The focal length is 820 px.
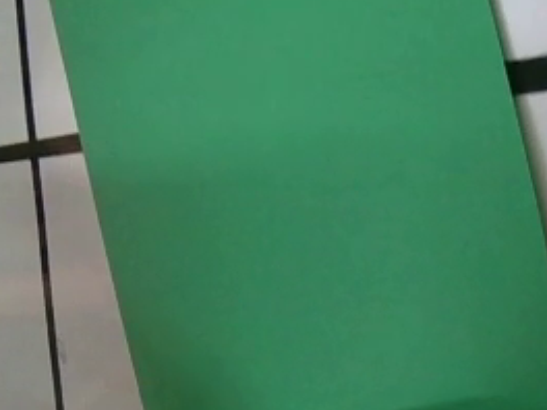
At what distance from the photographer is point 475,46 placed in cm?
9.6

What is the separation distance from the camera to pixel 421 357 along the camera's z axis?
104 mm

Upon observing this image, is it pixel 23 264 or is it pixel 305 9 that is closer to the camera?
pixel 305 9

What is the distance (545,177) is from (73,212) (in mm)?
111

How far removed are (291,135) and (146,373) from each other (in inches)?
2.43

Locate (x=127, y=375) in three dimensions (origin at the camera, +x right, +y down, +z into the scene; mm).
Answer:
(-29, 34, 164)

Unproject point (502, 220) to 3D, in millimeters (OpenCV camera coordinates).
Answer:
(27, 2, 94)

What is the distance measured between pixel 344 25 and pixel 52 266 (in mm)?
99

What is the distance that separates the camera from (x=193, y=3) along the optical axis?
0.138 metres

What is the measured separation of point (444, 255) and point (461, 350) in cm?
1.2

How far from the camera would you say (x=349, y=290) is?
0.375 ft

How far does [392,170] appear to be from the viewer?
10.7 cm

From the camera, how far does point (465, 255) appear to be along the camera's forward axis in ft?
0.323

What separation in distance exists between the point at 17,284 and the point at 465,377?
130 millimetres

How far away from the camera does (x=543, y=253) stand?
0.295 ft

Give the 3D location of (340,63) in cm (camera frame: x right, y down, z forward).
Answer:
(0.9, -1.9, 11.3)

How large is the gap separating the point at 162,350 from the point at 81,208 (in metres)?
0.037

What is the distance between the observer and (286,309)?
12.5cm

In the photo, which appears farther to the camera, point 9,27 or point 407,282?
point 9,27

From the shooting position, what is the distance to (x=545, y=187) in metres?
0.090
